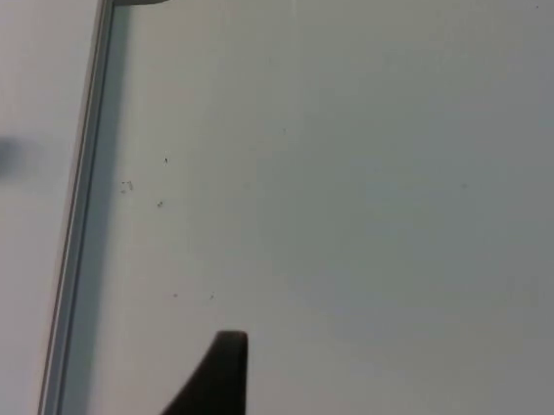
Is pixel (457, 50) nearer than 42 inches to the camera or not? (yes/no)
Yes.
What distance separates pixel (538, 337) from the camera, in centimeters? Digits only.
42.5
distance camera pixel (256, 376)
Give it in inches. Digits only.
16.0
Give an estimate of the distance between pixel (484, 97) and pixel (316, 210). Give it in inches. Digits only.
8.7
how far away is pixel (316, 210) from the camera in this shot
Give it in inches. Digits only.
19.7
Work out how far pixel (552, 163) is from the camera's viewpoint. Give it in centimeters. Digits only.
53.1
